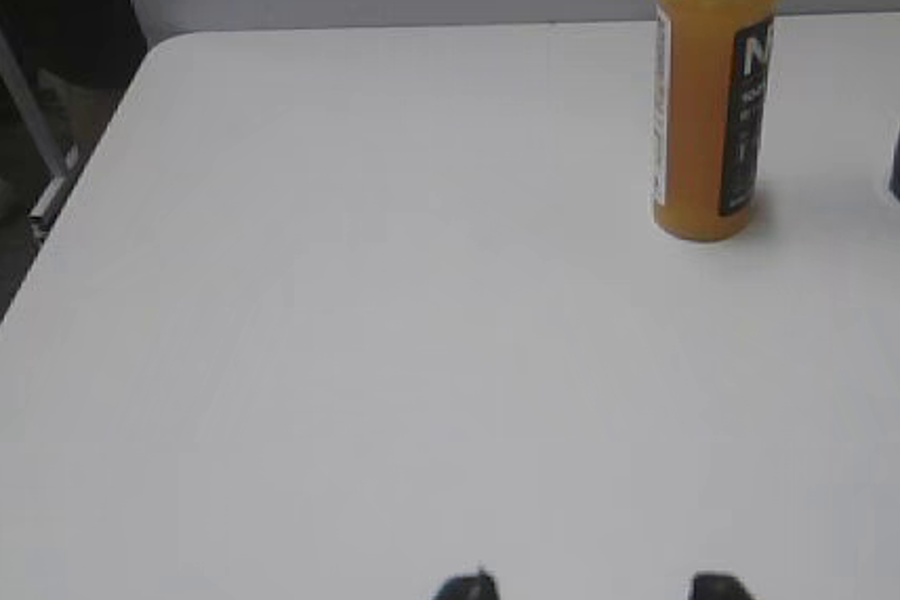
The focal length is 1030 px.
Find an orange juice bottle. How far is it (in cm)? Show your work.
Pixel: (713, 72)
Opposite edges: (656, 69), (767, 74)
Apparent size = √((767 − 656)² + (74 − 69)²) = 111 px
Actual size ≈ 4.9 cm
Distance from the camera = focal length × actual size / apparent size = 1030 × 4.9 / 111 = 45.5 cm
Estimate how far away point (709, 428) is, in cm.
42.3
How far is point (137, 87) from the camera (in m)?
0.60
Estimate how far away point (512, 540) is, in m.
0.39
